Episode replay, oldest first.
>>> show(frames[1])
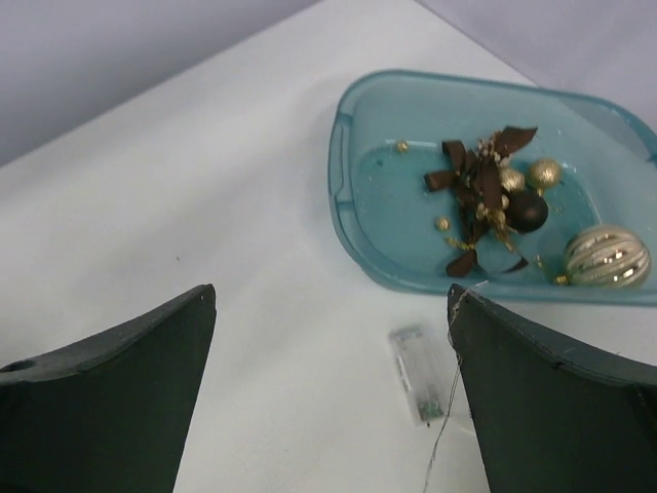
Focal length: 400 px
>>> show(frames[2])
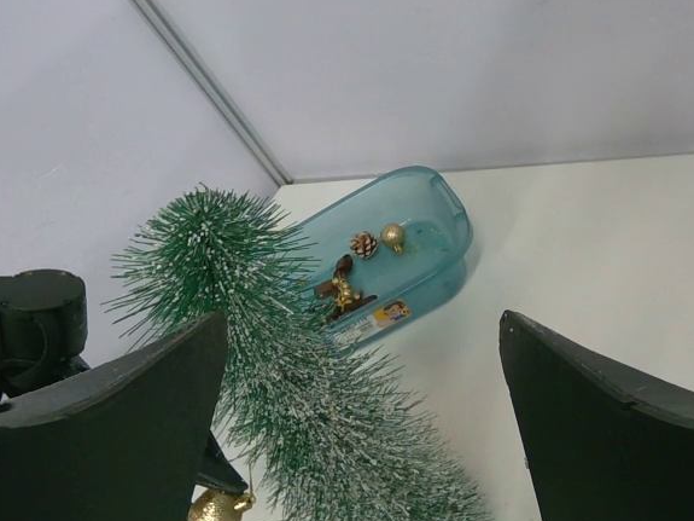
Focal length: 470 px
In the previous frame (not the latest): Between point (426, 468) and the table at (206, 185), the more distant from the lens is the table at (206, 185).
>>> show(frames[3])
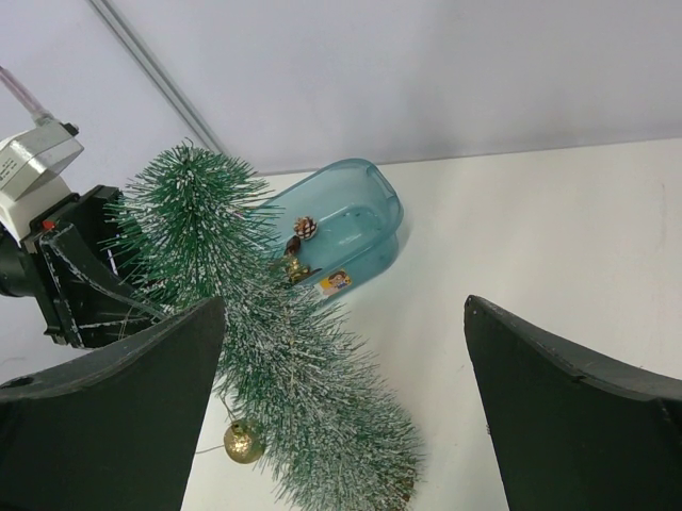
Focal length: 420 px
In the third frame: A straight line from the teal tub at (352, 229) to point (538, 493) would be 25.8 inches long.
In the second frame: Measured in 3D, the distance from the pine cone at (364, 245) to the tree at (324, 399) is 19.7 inches.
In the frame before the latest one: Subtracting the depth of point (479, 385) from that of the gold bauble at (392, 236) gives 7.9 inches.
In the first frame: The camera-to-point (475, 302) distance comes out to 4.8 inches.
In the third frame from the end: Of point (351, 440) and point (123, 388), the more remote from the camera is point (351, 440).
